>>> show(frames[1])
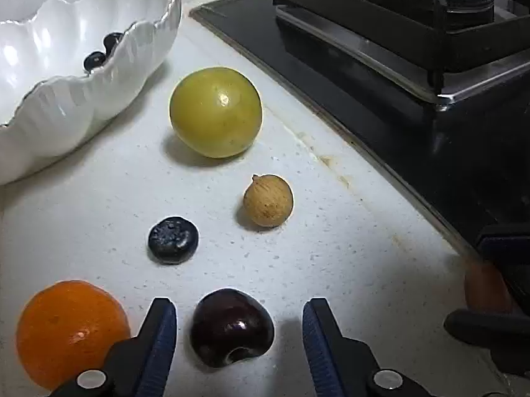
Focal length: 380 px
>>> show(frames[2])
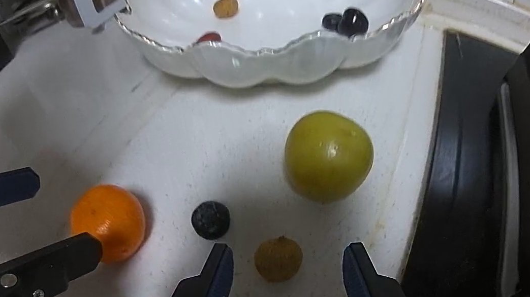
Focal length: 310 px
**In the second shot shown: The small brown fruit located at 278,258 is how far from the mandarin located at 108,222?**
3.5 inches

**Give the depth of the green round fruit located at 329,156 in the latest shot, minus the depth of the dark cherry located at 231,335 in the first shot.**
1.2 inches

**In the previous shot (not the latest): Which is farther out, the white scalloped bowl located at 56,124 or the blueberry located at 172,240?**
The white scalloped bowl

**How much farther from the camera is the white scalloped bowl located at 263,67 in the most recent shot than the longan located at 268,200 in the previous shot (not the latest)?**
1.1 inches

